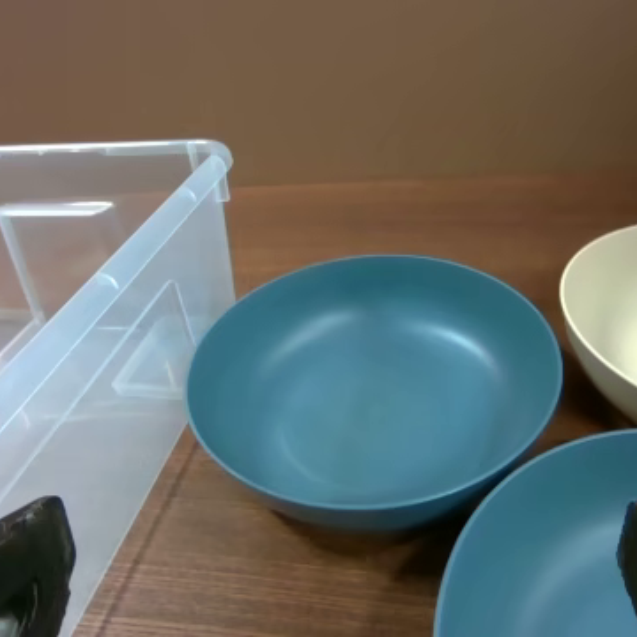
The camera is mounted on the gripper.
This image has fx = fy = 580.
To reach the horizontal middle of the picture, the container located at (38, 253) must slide right.
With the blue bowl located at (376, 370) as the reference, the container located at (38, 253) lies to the left in the picture.
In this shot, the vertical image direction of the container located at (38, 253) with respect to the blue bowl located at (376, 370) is up.
